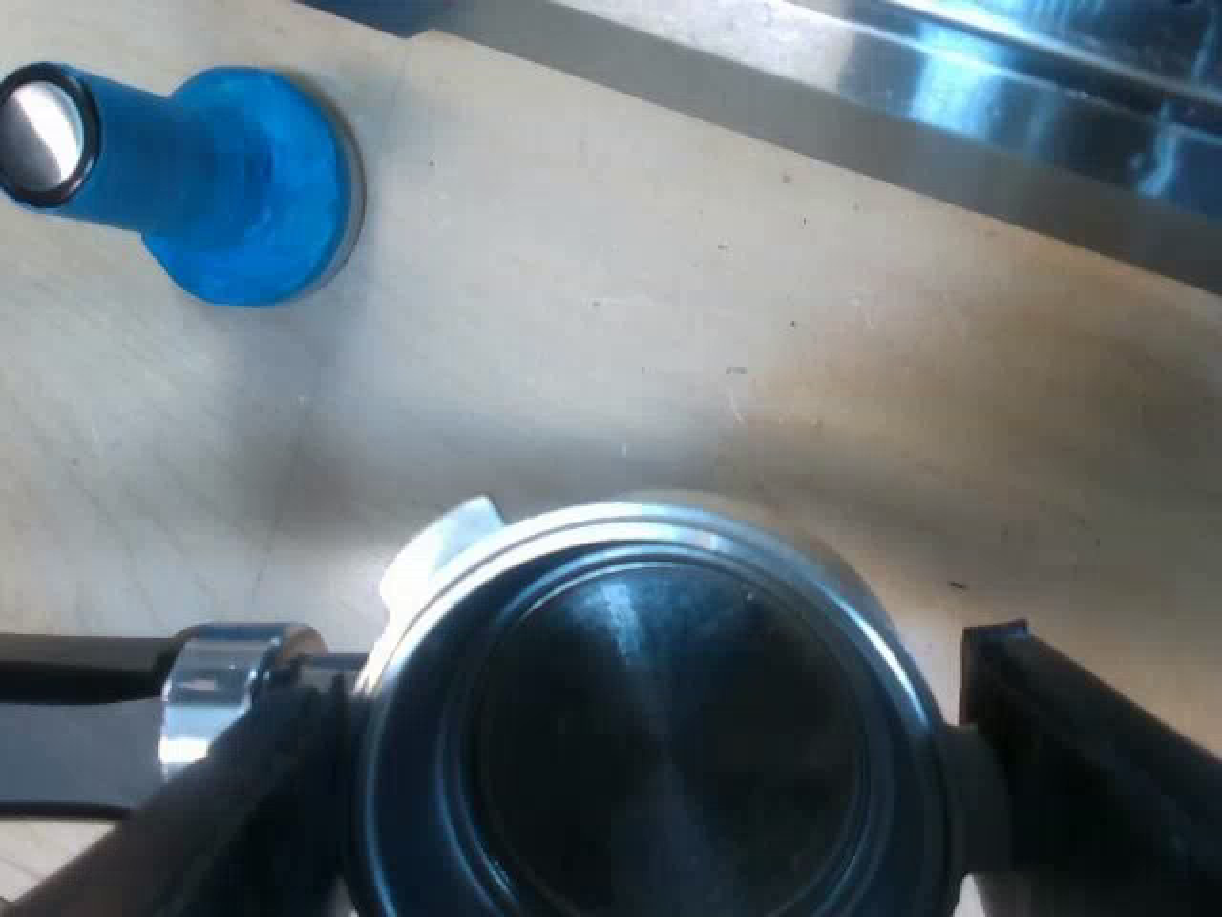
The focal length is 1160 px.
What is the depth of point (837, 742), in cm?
11.5
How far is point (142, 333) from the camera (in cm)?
27.3
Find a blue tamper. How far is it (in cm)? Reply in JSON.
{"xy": [235, 172], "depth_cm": 23.0}
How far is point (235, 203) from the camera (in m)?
0.233
